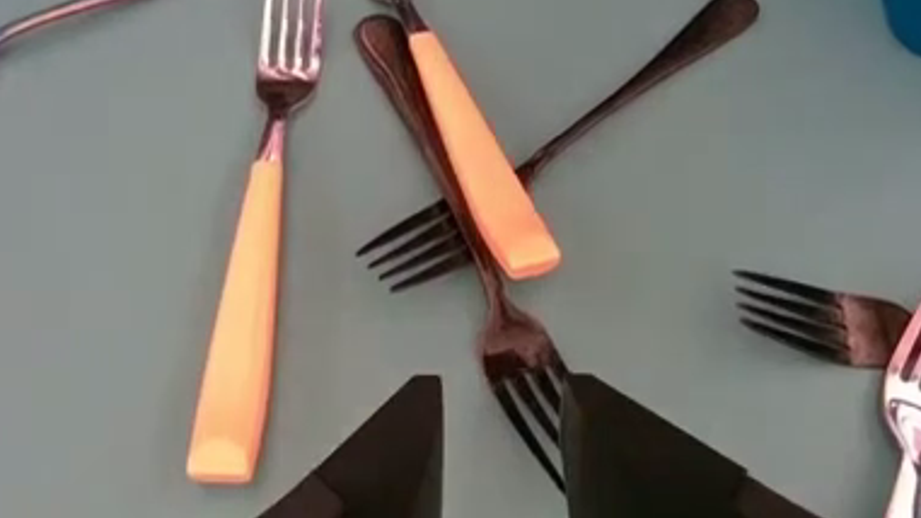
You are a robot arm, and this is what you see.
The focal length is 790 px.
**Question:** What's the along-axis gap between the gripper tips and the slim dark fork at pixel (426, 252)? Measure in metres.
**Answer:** The slim dark fork at pixel (426, 252) is 0.153m ahead.

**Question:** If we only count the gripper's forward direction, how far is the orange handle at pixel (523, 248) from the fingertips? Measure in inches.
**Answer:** 5.5in more.

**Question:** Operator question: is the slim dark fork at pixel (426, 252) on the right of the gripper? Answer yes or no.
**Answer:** no

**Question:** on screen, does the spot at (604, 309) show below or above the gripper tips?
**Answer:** In the frame, the spot at (604, 309) is above the gripper tips.

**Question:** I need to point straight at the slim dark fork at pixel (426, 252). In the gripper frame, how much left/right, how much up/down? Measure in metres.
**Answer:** The sideways and vertical offset from the gripper's axis to the slim dark fork at pixel (426, 252) is 0.010m left and 0.029m down.

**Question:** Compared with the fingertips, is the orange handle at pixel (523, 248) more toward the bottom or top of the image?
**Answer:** The orange handle at pixel (523, 248) is nearer the top of the image than the fingertips.

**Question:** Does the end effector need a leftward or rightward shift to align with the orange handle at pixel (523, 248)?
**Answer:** I'm going with right.

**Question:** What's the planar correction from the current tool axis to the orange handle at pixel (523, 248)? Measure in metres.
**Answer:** Aligning the claw with the orange handle at pixel (523, 248) in the gripper's frame takes 0.020m right and 0.023m down.

